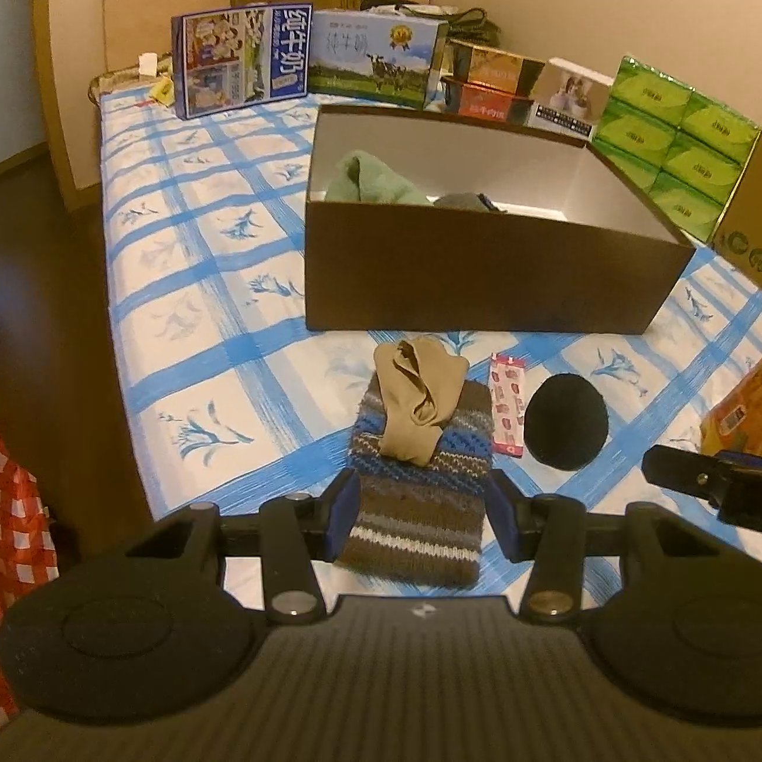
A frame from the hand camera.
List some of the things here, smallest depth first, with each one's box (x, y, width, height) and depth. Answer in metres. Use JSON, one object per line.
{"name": "striped knitted fabric", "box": [339, 374, 154, 213], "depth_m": 0.241}
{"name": "beige cloth", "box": [374, 336, 95, 130], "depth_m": 0.284}
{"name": "brown open box", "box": [305, 106, 388, 228], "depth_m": 0.320}
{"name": "black round pad", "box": [524, 374, 84, 97], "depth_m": 0.321}
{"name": "green cloth", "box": [324, 150, 107, 56], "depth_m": 0.405}
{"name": "green tissue pack", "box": [680, 92, 79, 73], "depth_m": 0.506}
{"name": "green tissue pack", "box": [611, 56, 82, 71], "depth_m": 0.545}
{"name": "cardboard box", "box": [662, 132, 79, 74], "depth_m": 0.573}
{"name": "cardboard box", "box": [595, 97, 81, 69], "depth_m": 0.604}
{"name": "blue milk carton box", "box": [172, 4, 140, 115], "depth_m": 0.612}
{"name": "cardboard box", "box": [649, 171, 74, 71], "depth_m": 0.617}
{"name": "green tissue pack", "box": [592, 137, 67, 55], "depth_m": 0.635}
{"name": "cardboard box", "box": [528, 59, 86, 79], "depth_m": 0.651}
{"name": "cardboard box", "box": [451, 39, 94, 58], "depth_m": 0.704}
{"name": "blue milk carton box", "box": [308, 11, 140, 97], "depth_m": 0.732}

